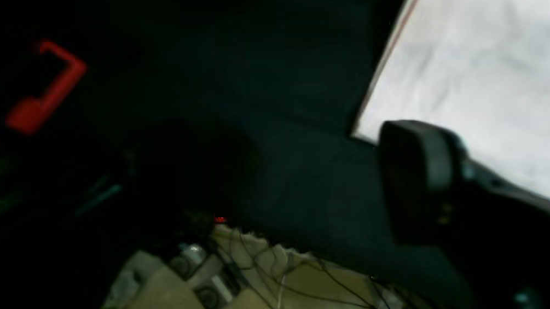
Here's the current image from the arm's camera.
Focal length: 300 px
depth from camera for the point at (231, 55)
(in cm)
19.7 centimeters
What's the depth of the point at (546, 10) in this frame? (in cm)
17.5 centimeters
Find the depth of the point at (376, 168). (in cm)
17.2 centimeters
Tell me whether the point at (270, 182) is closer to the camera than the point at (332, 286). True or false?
True
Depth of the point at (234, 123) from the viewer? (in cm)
19.1 centimeters
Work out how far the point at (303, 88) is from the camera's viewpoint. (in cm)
18.8 centimeters
